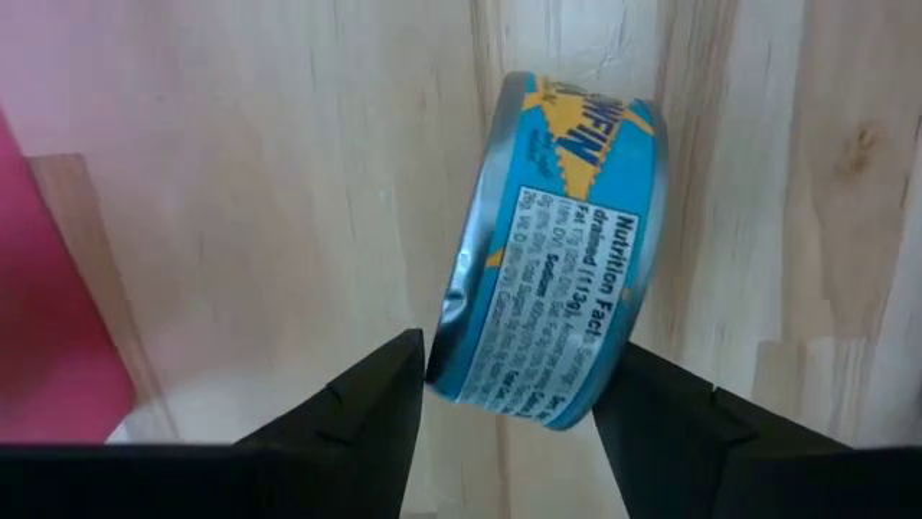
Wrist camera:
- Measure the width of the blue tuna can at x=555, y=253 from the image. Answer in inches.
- 1.3 inches.
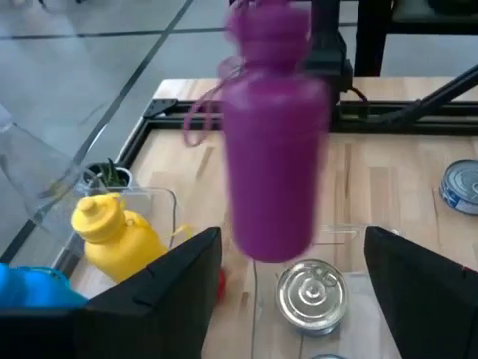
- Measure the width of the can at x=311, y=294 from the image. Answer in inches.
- 3.3 inches.
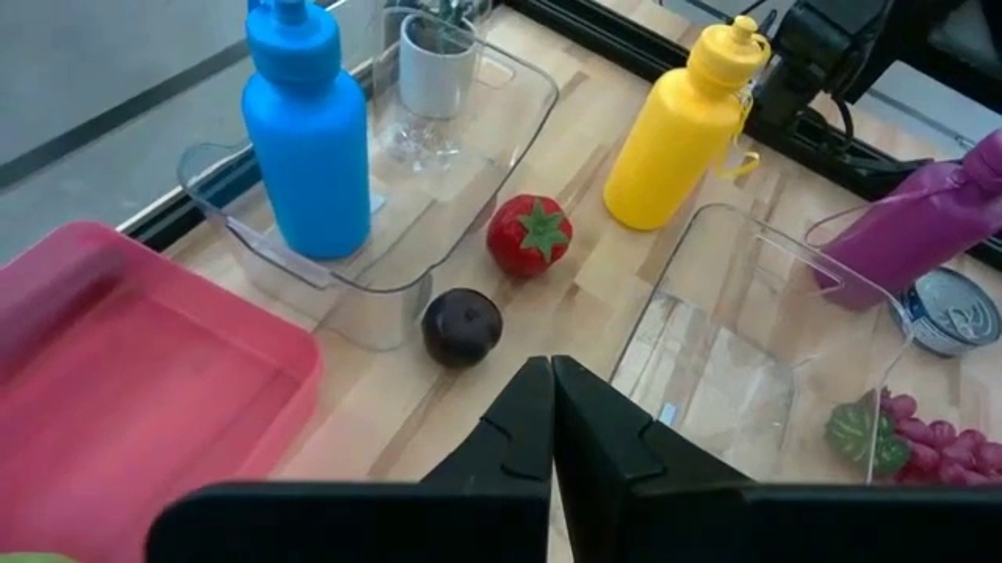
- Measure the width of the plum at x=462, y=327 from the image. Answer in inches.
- 2.2 inches.
